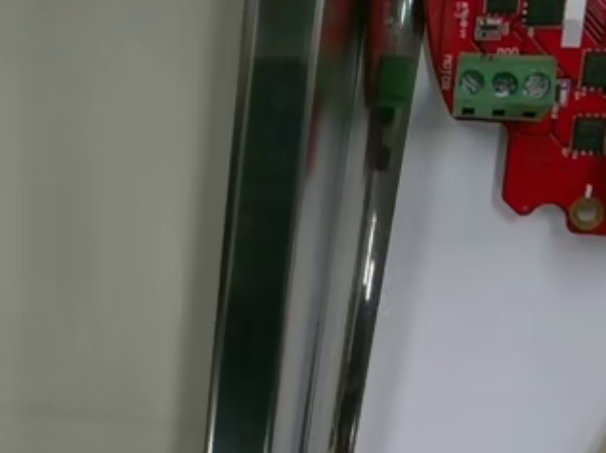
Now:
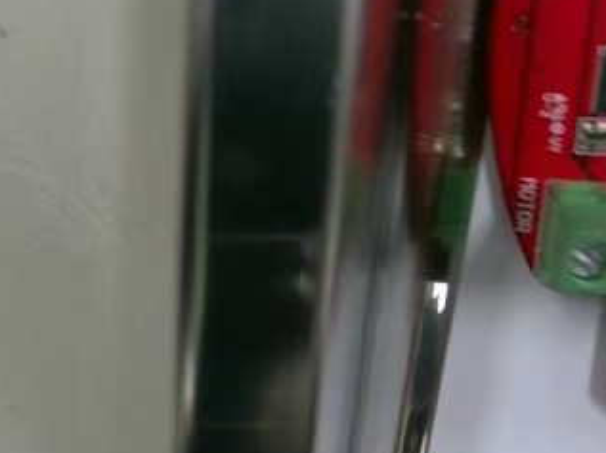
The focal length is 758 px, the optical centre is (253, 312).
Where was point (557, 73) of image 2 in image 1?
out of view
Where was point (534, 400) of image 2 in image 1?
[456, 205]
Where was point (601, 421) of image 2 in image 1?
[501, 223]
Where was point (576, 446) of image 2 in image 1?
[484, 238]
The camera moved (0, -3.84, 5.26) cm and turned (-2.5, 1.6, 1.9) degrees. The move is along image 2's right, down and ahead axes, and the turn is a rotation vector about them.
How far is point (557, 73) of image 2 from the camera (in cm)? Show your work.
In image 1: out of view, so can't triangulate
Depth ≈ 7.6 cm
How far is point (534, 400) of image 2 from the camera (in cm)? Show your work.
In image 1: (456, 205)
Lens distortion: small
Without the rotation = (456, 205) rotated by (2.5, -1.6, -1.9) degrees = (431, 166)
Parallax in y = 166 − 400 = -234 px
Pixels from centre = 166 − 312 = -146 px
Depth = (focal length × move down − pixels from centre × move ahead) / parallax = (758 × (-3.84) − (-146) × 5.26) / (-234) = (-2910.72 − (-767.96)) / (-234) = -2142.76 / (-234) = 9.2 cm
